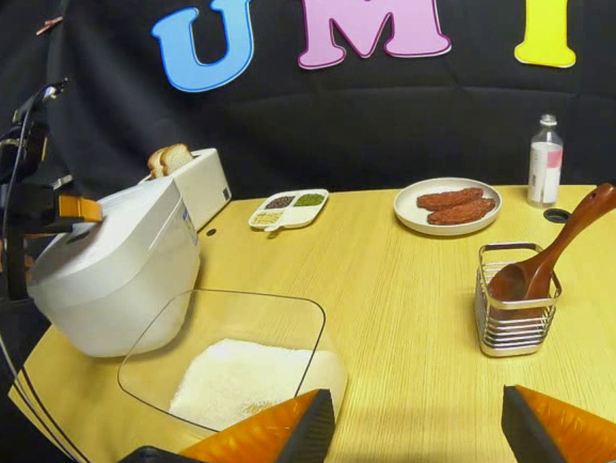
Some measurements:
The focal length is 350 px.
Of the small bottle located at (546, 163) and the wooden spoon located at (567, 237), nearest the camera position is the wooden spoon.
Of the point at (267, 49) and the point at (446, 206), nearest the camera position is the point at (446, 206).
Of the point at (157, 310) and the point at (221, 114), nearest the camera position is the point at (157, 310).
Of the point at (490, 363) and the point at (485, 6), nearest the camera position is the point at (490, 363).
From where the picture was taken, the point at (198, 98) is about 84.6 cm away.
